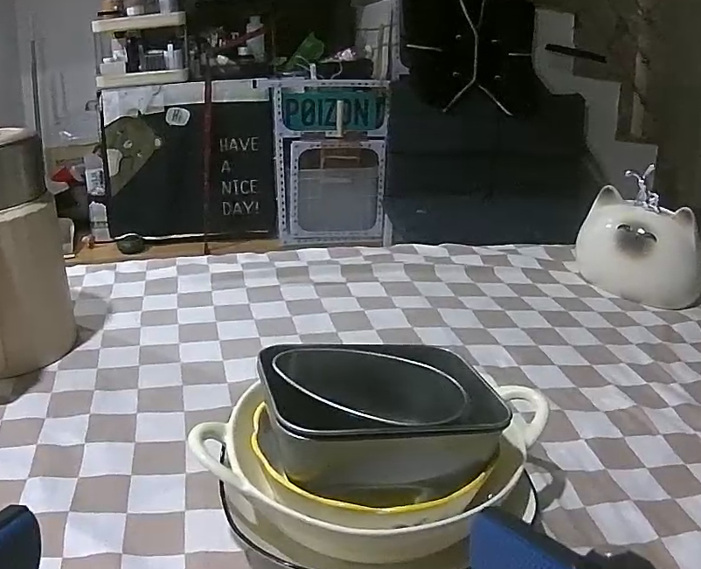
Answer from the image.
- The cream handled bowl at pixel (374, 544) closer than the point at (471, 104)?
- Yes
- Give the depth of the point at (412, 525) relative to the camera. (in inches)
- 12.9 in
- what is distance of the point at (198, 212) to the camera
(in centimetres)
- 234.3 cm
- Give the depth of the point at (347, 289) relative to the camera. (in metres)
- 0.751 m
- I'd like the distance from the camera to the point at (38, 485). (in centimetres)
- 40.7 cm
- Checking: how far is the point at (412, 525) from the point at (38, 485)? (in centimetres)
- 26.6 cm
